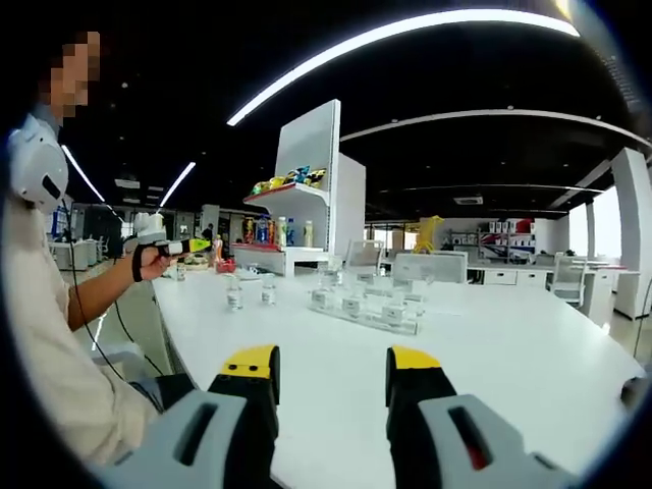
Q1. distance from camera to the white shelf @ (306, 219)? (in centimeters)
A1. 151.5 centimeters

Q2. What's the range from the camera to pixel (170, 243)? (in centimeters)
A2. 37.5 centimeters

Q3. Distance from the rack @ (367, 311) to the white shelf @ (306, 219)? (in centimeters)
A3. 111.2 centimeters

Q4. the depth at pixel (498, 288)? (in centimeters)
A4. 83.1 centimeters

Q5. distance from pixel (202, 327) to pixel (464, 263)? (in centimeters)
A5. 128.1 centimeters

